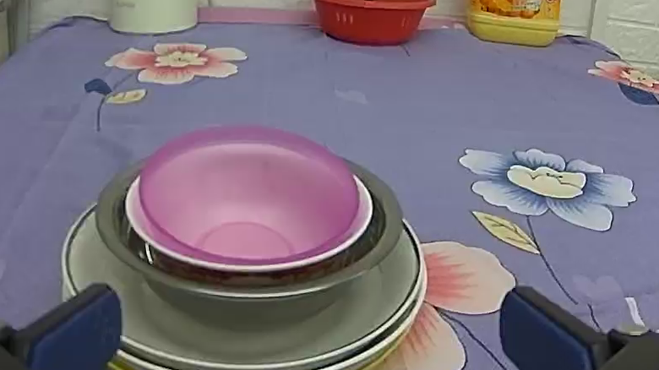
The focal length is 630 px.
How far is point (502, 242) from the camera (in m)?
0.392
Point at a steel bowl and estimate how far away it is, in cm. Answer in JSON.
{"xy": [252, 291], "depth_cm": 24.1}
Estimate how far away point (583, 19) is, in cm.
103.8
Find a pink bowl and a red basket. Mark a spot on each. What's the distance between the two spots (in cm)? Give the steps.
Pink bowl: pixel (248, 201), depth: about 31.9 cm
Red basket: pixel (370, 9), depth: about 80.8 cm
Difference across the image: about 22.4 cm
Depth difference = 80.8 - 31.9 = 48.9 cm
Distance = sqrt(difference across the image^2 + depth difference^2) = sqrt(22.4^2 + 48.9^2) = 53.8 cm
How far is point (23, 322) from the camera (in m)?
0.283
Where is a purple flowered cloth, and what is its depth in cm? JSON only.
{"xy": [471, 103], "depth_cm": 64.0}
